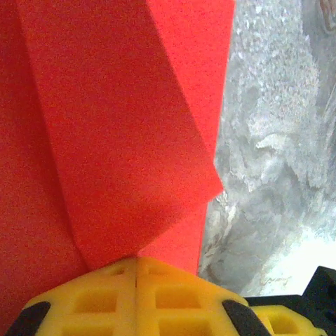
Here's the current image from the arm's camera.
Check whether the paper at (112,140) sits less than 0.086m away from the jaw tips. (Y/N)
Y
